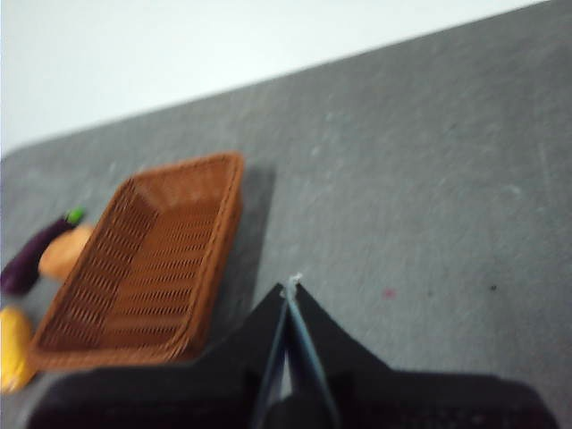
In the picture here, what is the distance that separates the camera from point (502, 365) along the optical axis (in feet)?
1.005

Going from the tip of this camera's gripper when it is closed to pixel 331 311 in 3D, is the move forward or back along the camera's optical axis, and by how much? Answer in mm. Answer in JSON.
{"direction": "forward", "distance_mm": 250}

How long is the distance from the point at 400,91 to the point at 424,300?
0.349 metres

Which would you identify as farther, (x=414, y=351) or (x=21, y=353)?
(x=21, y=353)

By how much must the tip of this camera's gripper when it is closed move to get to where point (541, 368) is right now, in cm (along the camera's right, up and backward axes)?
(18.2, -8.8, -16.3)

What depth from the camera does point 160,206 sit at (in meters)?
0.581

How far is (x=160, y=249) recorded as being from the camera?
0.525 m

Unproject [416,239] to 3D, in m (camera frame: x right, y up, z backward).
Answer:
(0.124, -0.026, -0.408)

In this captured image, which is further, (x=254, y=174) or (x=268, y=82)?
(x=268, y=82)

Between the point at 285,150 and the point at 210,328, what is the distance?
283mm

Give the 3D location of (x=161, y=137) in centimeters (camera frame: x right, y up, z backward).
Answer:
(-24.4, 14.1, -74.9)

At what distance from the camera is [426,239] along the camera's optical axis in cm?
40.4

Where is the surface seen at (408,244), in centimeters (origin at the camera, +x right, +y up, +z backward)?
(11.7, -3.2, -40.7)

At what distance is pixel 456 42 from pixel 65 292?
646 mm

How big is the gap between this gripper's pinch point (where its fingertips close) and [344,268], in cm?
28.4

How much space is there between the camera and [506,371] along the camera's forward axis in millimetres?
303

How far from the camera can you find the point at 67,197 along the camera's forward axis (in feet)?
2.325

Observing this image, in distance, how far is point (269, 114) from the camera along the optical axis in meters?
0.676

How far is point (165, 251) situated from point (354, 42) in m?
0.482

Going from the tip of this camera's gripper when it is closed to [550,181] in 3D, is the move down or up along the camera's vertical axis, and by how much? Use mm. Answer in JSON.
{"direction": "up", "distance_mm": 57}

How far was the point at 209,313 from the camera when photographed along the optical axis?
40.8 centimetres

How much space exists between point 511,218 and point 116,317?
0.436m

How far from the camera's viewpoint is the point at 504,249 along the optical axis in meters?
0.370

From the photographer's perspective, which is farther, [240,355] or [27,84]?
[27,84]

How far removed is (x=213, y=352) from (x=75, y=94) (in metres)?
0.917

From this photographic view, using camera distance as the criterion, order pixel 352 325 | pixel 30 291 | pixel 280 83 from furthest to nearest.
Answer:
pixel 280 83
pixel 30 291
pixel 352 325

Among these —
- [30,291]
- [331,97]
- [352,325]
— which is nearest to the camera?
[352,325]
